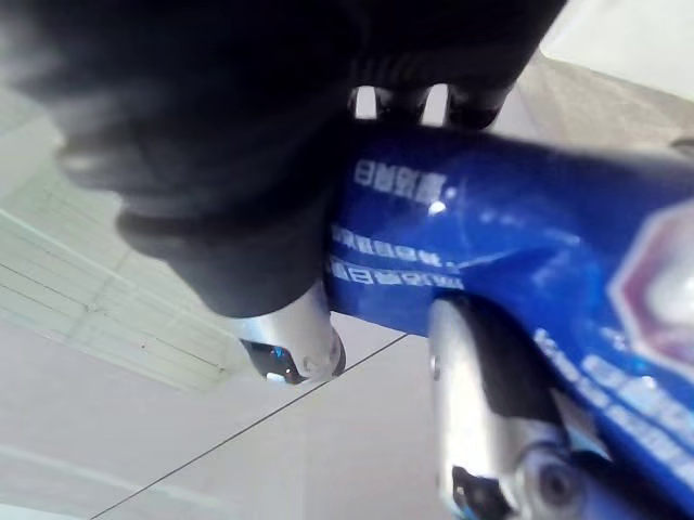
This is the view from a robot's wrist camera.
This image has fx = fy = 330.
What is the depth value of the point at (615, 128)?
24.8 cm
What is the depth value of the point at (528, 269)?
6.6 cm
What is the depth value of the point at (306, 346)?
9.7 cm
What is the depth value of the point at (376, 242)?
8.0 cm
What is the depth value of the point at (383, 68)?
6.6 cm
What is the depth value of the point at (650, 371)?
5.2 cm
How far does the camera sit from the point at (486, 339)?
6.7 cm
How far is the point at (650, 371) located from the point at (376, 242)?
5.5 cm
